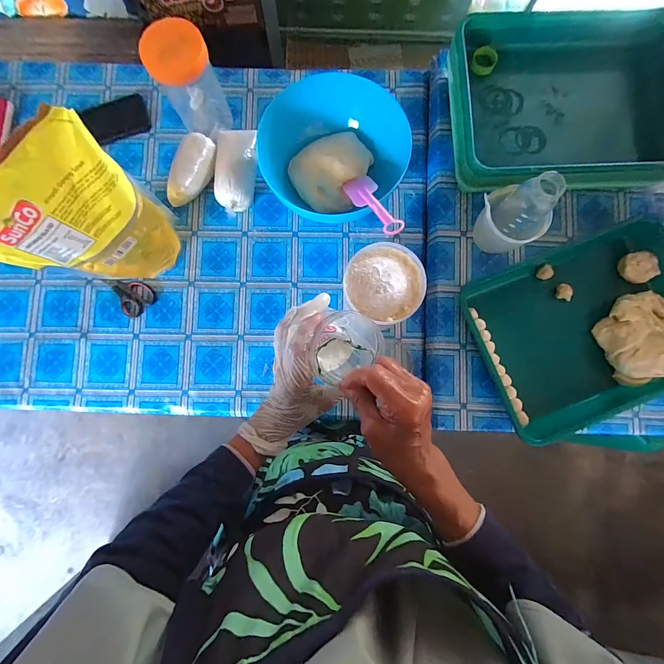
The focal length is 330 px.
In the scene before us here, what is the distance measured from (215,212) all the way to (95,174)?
220mm

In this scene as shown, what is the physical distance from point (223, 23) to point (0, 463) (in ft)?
5.449

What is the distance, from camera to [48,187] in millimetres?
387

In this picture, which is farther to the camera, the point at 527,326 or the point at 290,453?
the point at 527,326

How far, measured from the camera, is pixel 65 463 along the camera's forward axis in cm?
120.4

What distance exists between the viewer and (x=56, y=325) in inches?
23.09

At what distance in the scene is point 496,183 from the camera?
1.687 feet

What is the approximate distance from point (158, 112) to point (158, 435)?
0.979 m

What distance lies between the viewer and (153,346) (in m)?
0.580

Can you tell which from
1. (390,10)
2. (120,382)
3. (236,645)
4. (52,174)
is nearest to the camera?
(236,645)

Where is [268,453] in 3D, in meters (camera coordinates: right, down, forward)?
(-0.075, 0.144, 0.387)

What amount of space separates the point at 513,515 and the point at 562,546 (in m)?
0.168

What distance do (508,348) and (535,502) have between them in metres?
1.020

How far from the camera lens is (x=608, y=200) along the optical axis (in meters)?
0.574

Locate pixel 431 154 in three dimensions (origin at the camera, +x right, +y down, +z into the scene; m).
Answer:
(0.186, -0.332, 0.611)

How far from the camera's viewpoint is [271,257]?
602 millimetres

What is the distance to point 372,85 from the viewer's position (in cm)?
51.3

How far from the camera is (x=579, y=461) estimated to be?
121.6 cm

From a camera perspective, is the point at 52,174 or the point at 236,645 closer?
the point at 236,645

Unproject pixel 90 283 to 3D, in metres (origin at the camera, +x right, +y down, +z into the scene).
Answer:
(-0.439, -0.088, 0.594)

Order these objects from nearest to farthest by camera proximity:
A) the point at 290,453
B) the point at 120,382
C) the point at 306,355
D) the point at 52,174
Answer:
the point at 306,355 < the point at 52,174 < the point at 290,453 < the point at 120,382

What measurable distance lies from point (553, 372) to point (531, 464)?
0.938 metres

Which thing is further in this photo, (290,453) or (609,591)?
(609,591)
